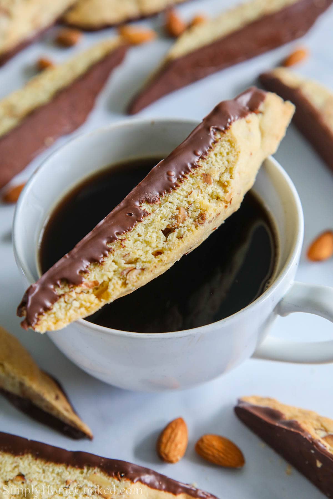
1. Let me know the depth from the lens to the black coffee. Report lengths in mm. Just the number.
298
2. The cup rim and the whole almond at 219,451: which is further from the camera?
whole almond
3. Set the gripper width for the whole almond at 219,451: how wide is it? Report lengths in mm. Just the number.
11
